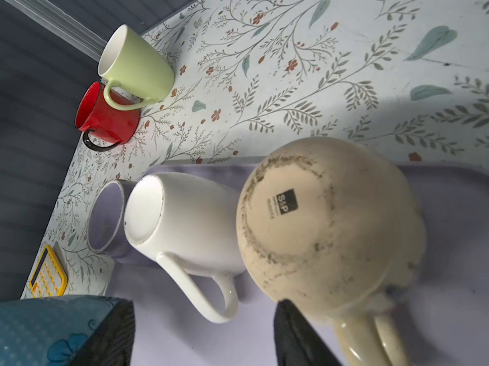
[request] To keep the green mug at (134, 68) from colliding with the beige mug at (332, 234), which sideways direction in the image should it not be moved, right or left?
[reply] right
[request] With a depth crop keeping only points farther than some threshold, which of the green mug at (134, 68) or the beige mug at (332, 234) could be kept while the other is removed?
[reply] the green mug
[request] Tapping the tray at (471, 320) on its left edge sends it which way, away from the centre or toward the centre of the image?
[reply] away from the centre
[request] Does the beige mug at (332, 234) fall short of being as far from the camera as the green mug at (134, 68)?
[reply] yes
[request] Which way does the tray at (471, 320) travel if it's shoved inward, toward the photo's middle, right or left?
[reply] left
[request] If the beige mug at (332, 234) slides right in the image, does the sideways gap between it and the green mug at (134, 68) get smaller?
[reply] no
